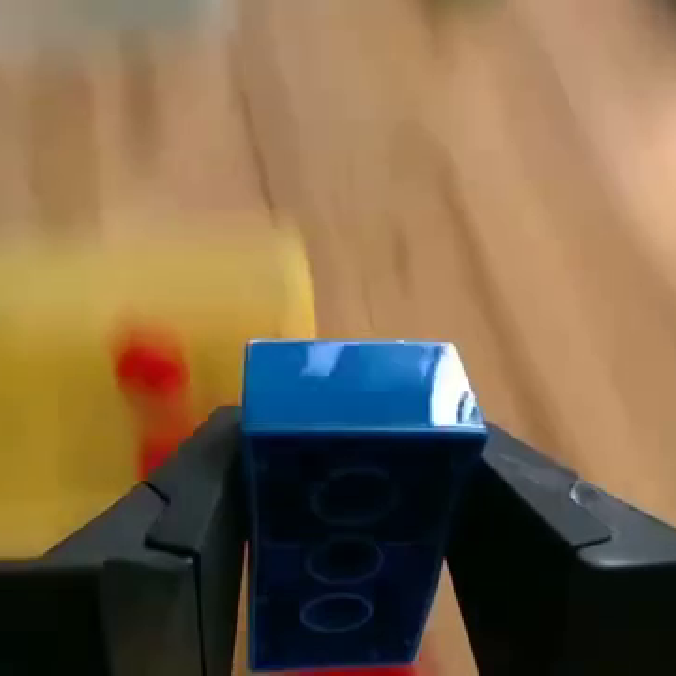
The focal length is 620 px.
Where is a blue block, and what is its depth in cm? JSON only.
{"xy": [363, 415], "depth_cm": 7.7}
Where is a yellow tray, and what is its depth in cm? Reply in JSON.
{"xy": [4, 425], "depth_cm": 30.9}
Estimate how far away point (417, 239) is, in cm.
37.2
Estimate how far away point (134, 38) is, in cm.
42.1
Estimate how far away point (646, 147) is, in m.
0.413
